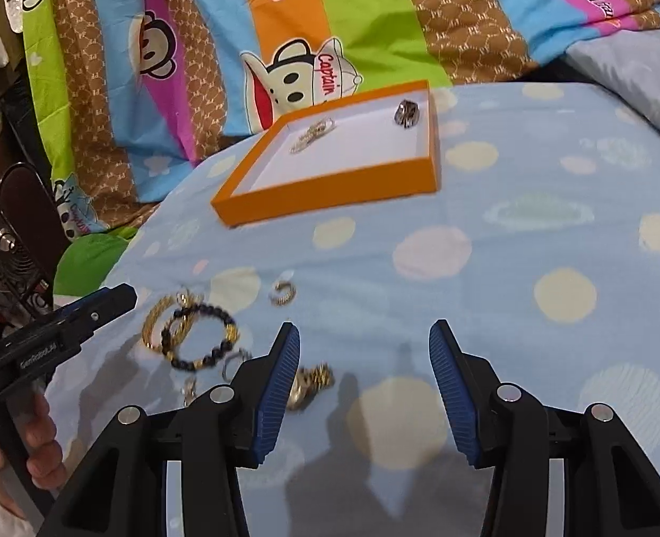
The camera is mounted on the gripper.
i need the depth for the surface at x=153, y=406 About 0.203 m from the camera.
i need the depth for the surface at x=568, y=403 About 0.105 m from the camera.
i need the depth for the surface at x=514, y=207 About 0.191 m from the camera.
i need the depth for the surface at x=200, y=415 About 0.070 m from the camera.
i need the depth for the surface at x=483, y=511 About 0.094 m from the camera.
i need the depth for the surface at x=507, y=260 About 0.168 m from the camera.
